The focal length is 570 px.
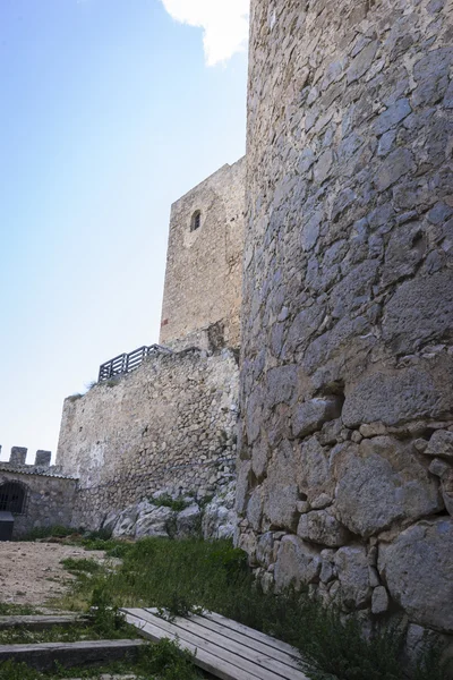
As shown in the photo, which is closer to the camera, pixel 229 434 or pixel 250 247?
pixel 250 247

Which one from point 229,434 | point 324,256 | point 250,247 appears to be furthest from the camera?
point 229,434

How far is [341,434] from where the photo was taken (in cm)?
296

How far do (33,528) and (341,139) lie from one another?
15045 mm

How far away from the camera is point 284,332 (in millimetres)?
3779

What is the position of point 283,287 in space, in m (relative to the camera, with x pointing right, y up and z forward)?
(0.40, 0.36, 3.91)

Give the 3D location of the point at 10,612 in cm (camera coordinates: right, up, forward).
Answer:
(-118, -149, 310)

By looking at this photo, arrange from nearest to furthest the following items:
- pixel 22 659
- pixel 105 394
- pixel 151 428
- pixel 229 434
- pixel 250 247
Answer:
pixel 22 659 → pixel 250 247 → pixel 229 434 → pixel 151 428 → pixel 105 394

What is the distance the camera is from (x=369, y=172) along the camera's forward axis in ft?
10.4

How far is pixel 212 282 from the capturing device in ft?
60.7

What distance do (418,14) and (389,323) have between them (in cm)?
175

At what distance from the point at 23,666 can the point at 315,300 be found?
2.36 meters

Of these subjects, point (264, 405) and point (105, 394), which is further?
point (105, 394)

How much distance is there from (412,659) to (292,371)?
5.71 feet

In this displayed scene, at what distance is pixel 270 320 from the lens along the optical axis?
4117mm

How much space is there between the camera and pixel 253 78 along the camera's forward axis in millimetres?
5492

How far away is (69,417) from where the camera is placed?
19469mm

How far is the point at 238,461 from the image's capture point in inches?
178

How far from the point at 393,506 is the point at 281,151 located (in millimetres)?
2841

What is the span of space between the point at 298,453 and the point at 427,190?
5.31 ft

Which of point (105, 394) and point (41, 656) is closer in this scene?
point (41, 656)

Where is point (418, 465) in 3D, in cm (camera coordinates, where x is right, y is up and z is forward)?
(84, -55, 248)

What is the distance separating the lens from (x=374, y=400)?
109 inches
